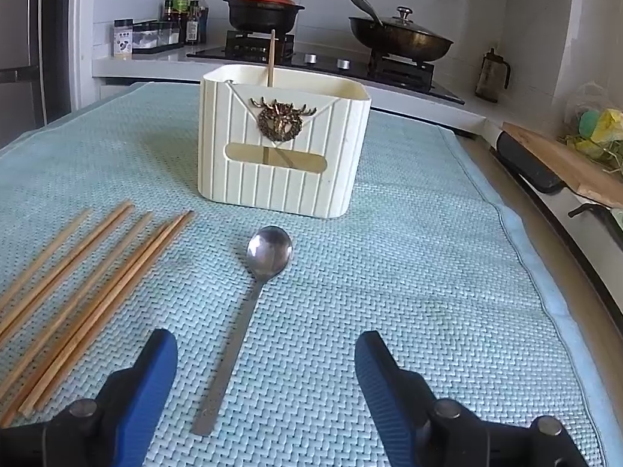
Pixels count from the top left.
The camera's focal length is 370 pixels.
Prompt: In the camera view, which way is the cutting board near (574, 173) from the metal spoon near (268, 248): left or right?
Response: right

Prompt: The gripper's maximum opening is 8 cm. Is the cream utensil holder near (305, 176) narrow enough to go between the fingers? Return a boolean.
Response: false

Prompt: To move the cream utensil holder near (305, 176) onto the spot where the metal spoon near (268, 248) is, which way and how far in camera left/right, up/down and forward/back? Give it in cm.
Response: left: 4 cm, down: 7 cm and back: 6 cm

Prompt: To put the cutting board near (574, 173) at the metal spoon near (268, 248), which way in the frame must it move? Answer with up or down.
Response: down

